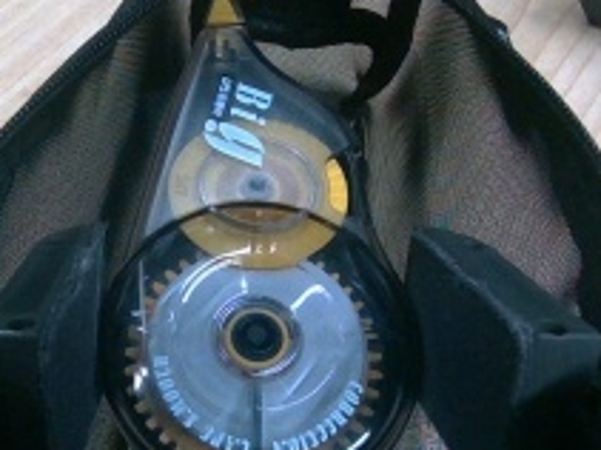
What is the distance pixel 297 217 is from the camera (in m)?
0.097

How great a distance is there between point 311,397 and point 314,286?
1.6 cm

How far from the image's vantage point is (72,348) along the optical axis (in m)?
0.078

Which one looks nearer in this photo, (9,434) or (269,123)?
(9,434)

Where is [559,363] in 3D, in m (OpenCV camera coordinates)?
(0.030, 0.016, 0.077)

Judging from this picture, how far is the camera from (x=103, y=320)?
0.091 metres

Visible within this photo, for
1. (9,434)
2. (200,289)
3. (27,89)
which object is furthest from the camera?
(27,89)

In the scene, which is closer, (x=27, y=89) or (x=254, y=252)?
(x=254, y=252)

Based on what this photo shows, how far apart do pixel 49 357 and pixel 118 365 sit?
2.0 centimetres

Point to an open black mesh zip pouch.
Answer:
[7,169]

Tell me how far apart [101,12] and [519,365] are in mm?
183

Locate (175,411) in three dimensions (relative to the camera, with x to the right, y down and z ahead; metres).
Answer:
(-0.018, 0.027, 0.086)

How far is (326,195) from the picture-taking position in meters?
0.104

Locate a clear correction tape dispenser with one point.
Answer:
[257, 197]

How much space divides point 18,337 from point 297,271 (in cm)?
4.3

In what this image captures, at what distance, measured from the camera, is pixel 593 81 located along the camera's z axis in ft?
0.727

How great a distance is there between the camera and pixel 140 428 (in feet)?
0.280

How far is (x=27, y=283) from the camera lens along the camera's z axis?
0.080m

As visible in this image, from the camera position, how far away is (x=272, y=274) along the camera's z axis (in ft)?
0.309
